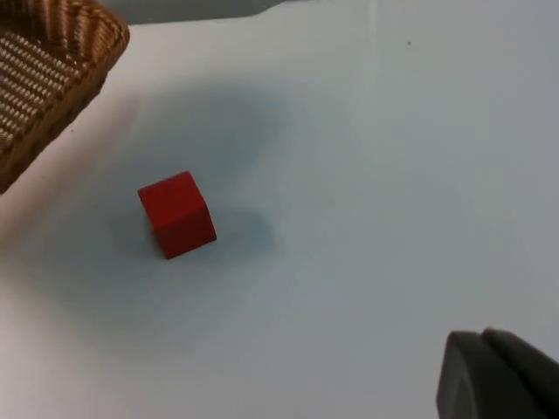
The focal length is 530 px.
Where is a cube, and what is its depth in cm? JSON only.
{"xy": [177, 215], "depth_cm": 45.0}
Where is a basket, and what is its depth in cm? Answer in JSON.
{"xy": [53, 71], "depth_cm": 51.6}
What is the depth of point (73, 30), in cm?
52.0
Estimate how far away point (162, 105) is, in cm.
62.1
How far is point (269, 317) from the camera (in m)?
0.439
